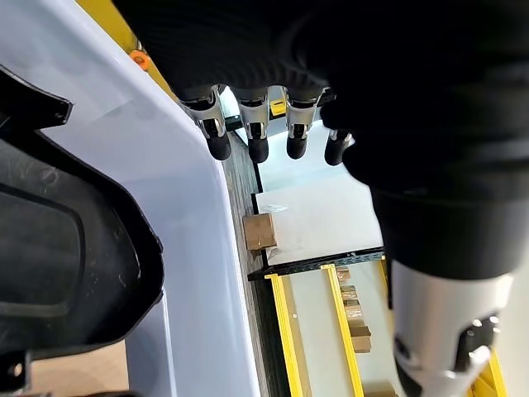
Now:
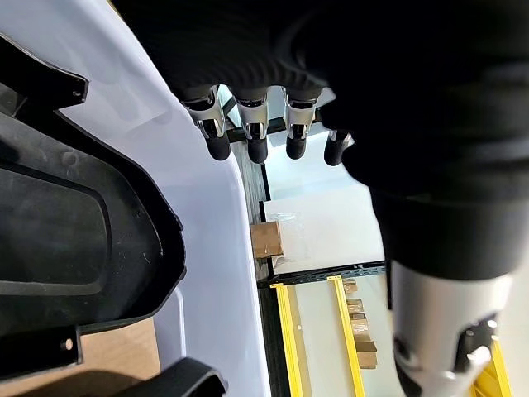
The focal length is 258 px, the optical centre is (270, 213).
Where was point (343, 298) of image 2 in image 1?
[337, 285]
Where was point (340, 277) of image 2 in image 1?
[333, 265]
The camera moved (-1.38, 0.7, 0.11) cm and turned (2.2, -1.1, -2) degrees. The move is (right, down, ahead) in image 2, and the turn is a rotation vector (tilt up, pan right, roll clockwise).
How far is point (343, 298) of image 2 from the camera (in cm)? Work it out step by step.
Same point in image 1: (337, 285)
Lens distortion: small
Without the rotation = (337, 285) rotated by (-2.2, 1.1, 2) degrees = (340, 299)
Disparity in x = 340 − 343 = -3 px, too small to triangulate
Depth ≈ 117.2 cm
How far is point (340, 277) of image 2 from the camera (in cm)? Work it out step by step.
Same point in image 1: (333, 265)
Lens distortion: small
Without the rotation = (333, 265) rotated by (-2.2, 1.1, 2) degrees = (337, 278)
Disparity in x = 337 − 340 = -3 px, too small to triangulate
Depth ≈ 121.8 cm
